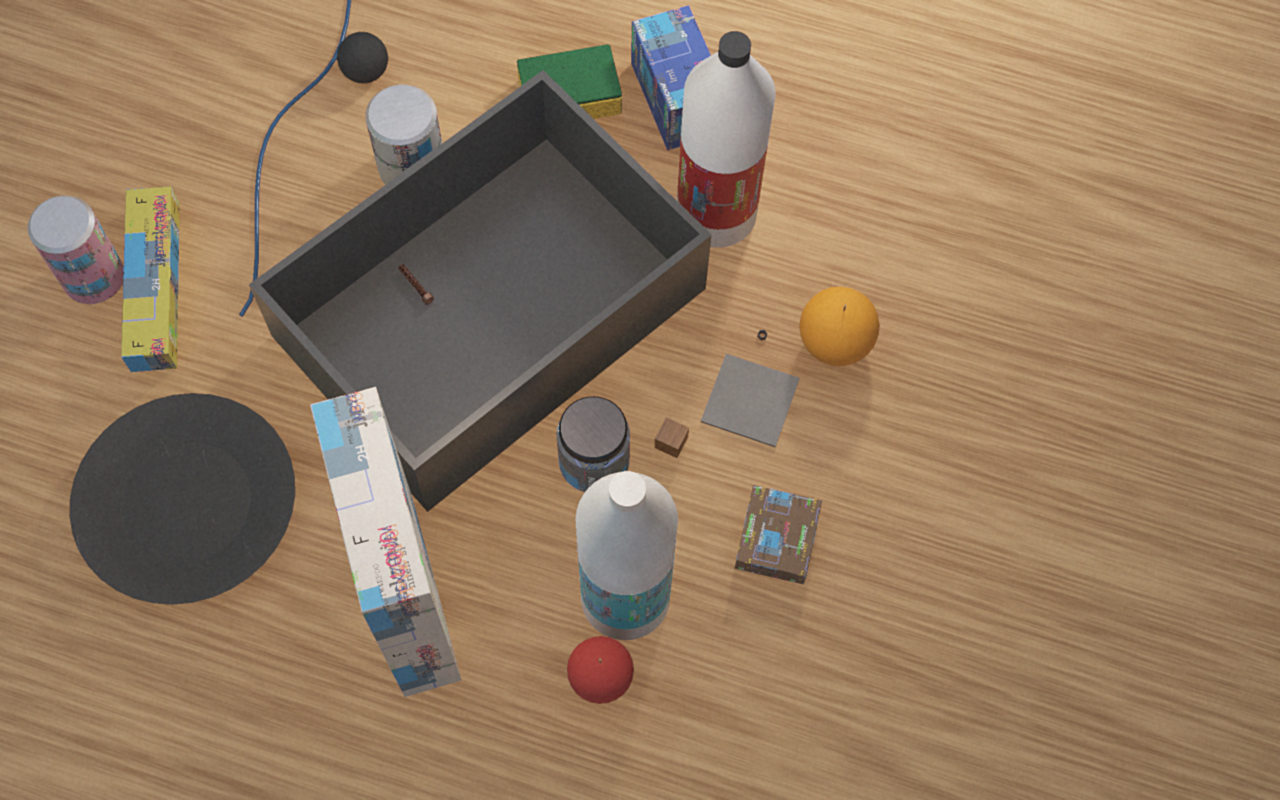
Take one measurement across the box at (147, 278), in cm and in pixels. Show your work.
Real size ≈ 5.6 cm
Edges: (123, 278), (178, 279)
Size in pixels = sqrt((178 - 123)^2 + (279 - 278)^2) = 55 px
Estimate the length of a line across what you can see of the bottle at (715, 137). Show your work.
Real size ≈ 8.4 cm
Edges: (681, 133), (767, 144)
Size in pixels = sqrt((767 - 681)^2 + (144 - 133)^2) = 87 px
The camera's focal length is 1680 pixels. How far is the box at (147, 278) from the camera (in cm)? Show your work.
Depth = focal length * real size / size in pixels = 1680 * 5.6 / 55 = 171.1 cm
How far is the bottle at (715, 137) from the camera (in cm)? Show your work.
Depth = focal length * real size / size in pixels = 1680 * 8.4 / 87 = 162.2 cm
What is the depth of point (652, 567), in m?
1.44
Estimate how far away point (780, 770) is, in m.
1.59
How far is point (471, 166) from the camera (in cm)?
178.2
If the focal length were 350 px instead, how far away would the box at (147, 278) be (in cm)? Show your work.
Depth = focal length * real size / size in pixels = 350 * 5.6 / 55 = 35.6 cm
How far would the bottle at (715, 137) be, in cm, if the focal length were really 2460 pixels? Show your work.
Depth = focal length * real size / size in pixels = 2460 * 8.4 / 87 = 237.5 cm
